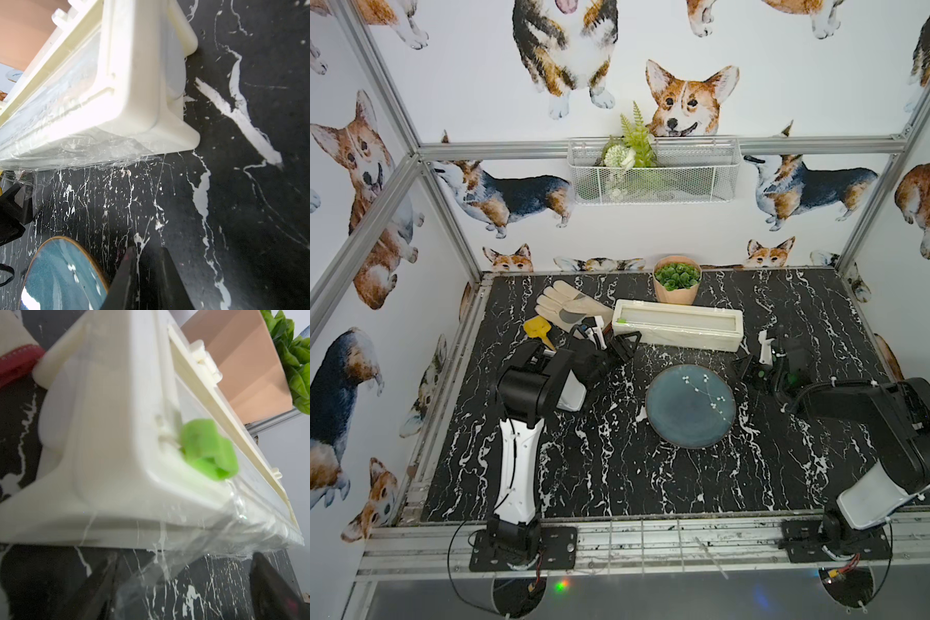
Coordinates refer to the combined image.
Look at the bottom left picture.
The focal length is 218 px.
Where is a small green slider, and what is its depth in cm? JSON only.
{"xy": [208, 449], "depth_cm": 5.9}
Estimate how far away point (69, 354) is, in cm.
9.5
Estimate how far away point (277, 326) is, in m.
0.184
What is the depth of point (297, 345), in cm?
18.6
